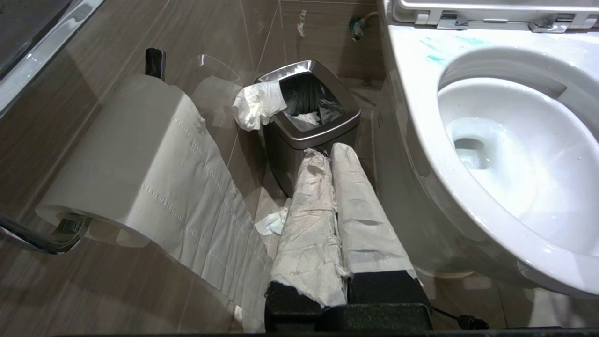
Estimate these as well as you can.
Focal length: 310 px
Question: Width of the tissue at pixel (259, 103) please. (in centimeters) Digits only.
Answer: 10.3

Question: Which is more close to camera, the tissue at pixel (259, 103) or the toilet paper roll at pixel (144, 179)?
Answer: toilet paper roll

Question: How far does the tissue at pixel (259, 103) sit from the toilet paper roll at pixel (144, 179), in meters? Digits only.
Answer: 0.474

